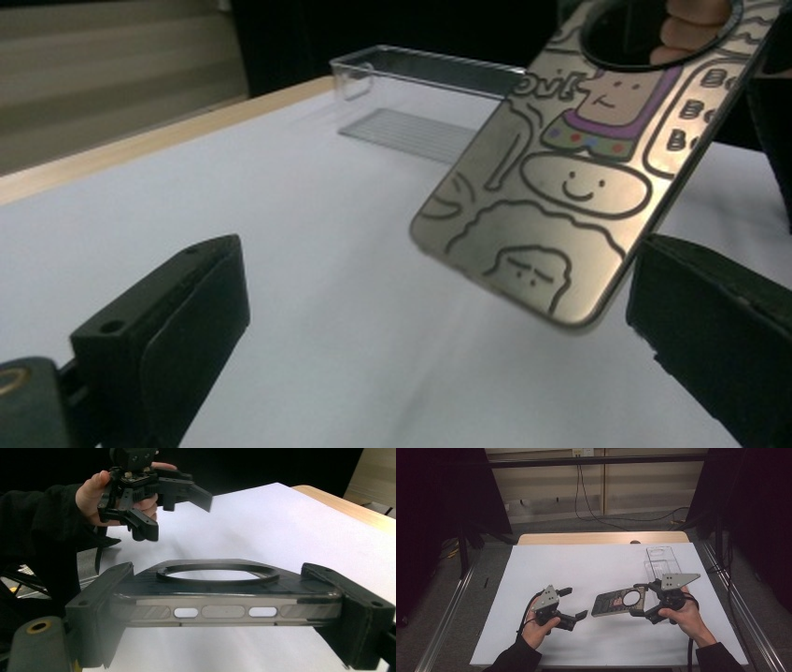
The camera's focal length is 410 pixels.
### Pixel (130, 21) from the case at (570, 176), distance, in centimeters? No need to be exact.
163

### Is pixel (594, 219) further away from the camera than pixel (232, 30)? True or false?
false

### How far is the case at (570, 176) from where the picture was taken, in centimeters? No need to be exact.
15

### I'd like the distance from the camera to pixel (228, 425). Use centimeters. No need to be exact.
17

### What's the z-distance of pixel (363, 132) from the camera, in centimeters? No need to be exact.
41

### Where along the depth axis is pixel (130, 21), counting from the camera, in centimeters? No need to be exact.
132

